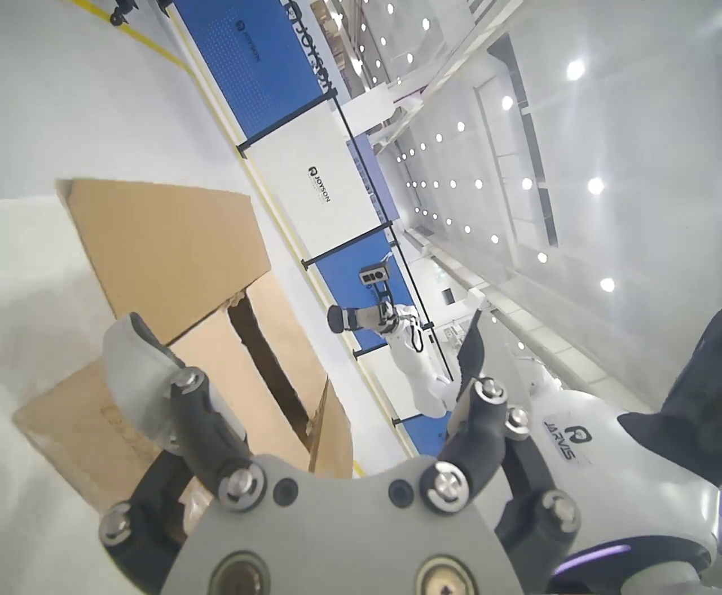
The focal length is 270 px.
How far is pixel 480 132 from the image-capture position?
5.500m

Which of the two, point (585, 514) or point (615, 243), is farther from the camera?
point (615, 243)

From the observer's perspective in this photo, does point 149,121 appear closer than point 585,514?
No

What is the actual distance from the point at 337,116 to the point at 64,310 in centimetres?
303.9

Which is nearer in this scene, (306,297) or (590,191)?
(306,297)

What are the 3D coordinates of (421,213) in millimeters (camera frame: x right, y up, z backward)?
(2221, 2615, -7900)

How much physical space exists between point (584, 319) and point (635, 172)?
271.7 centimetres

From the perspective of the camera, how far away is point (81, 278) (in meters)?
0.304

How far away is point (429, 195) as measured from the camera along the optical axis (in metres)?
7.664

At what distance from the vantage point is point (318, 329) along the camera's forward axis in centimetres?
292.4

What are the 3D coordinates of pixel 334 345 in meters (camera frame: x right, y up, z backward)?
(-0.127, -0.508, -3.209)

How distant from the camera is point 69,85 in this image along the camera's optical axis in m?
1.070

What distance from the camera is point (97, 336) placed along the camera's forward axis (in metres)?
0.299

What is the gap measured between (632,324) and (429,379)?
218.08 inches

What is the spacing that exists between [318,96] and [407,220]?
19.214 ft

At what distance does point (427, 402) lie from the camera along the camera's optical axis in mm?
743

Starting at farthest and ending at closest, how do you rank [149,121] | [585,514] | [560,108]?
1. [560,108]
2. [149,121]
3. [585,514]

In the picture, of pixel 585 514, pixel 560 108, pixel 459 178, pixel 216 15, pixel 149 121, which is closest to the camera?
pixel 585 514

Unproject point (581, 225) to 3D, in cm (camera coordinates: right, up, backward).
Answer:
(398.9, 129.4, -435.9)

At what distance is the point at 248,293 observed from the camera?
0.352 meters

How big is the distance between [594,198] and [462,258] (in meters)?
3.715

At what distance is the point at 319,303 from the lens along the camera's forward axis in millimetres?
3347

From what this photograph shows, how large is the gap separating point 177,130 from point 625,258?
19.206ft
